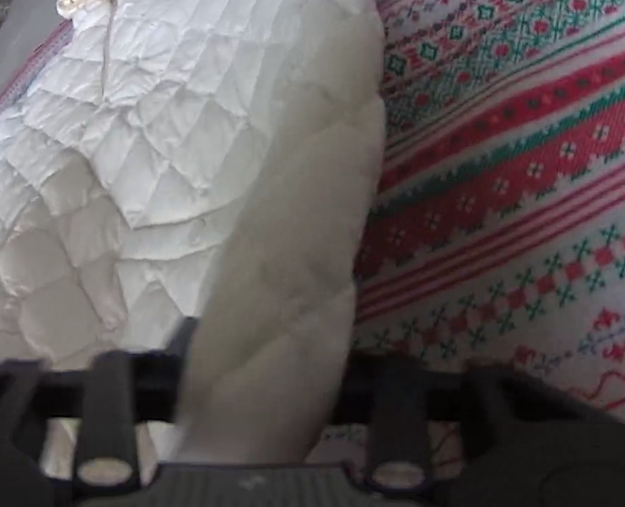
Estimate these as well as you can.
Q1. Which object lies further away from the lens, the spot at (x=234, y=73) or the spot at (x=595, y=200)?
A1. the spot at (x=234, y=73)

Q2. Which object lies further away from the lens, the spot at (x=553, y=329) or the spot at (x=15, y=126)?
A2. the spot at (x=15, y=126)

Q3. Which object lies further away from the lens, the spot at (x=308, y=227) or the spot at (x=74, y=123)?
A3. the spot at (x=74, y=123)

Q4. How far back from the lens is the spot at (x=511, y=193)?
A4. 17.1 cm

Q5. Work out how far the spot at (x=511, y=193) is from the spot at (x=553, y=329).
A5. 5.3 cm

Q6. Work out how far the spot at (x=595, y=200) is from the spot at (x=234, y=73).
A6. 20.4 cm

